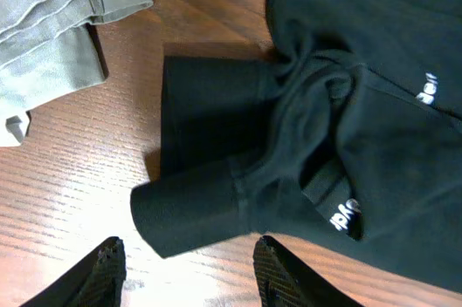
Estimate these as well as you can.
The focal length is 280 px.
For the black garment seen at (304, 133), the stationary target, which direction must the white word seen at (424, 97) be moved horizontally in the image?
=> Left
Would a 6.5 cm advance along the gripper axis leave the fingertips short of the level of the black garment seen at (304, 133)?
=> Yes
